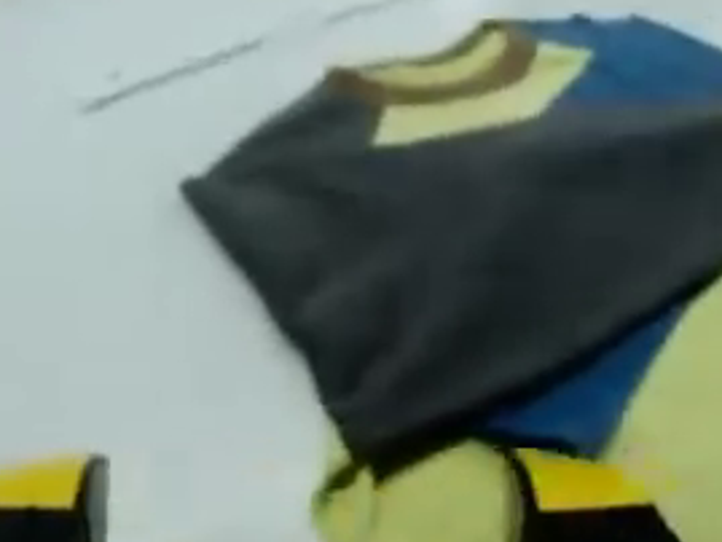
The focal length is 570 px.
range to the surface at <237, 527>: 0.14m.
the surface at <634, 210> behind the surface at <280, 489> (depth): 0.06m.
the surface at <492, 280> range from camera: 0.19m.
